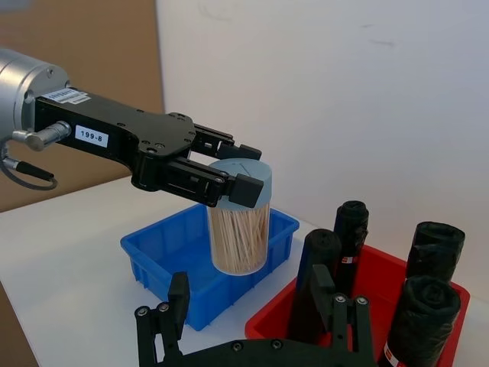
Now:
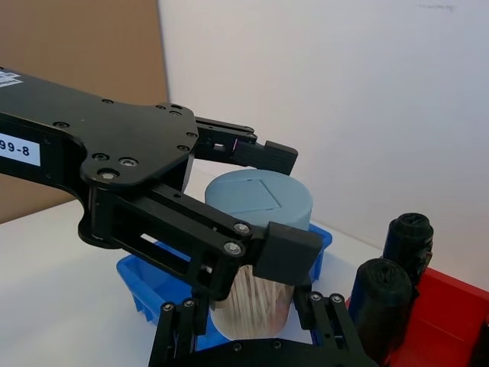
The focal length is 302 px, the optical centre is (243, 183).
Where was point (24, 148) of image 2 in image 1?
[99, 137]
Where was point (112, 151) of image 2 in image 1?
[151, 140]
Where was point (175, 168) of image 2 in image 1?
[184, 151]
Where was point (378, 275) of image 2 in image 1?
[318, 238]
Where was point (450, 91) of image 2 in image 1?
[391, 108]
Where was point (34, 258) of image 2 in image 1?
[41, 238]
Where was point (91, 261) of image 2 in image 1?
[93, 241]
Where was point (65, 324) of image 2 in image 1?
[74, 289]
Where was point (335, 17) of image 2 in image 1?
[306, 44]
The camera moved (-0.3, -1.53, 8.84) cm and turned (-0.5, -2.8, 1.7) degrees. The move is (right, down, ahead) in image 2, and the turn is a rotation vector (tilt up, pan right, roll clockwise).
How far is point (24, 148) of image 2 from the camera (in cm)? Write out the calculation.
In image 1: (99, 137)
Lens distortion: small
With the camera's turn undone = (99, 137) rotated by (0.5, 2.8, -1.7) degrees = (115, 139)
Parallax in x = 115 - 24 = 91 px
Pixels from centre = 115 - 243 = -128 px
Depth = (focal length · move right - pixels from centre · move ahead) / parallax = (302 · (-0.3) - (-128) · 8.84) / 91 = (-90.6 - (-1131.52)) / 91 = 1040.92 / 91 = 11.4 cm
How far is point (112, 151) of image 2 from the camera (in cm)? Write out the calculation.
In image 1: (151, 140)
Lens distortion: small
With the camera's turn undone = (151, 140) rotated by (0.5, 2.8, -1.7) degrees = (166, 140)
Parallax in x = 166 - 112 = 54 px
Pixels from centre = 166 - 243 = -77 px
Depth = (focal length · move right - pixels from centre · move ahead) / parallax = (302 · (-0.3) - (-77) · 8.84) / 54 = (-90.6 - (-680.68)) / 54 = 590.08 / 54 = 10.9 cm
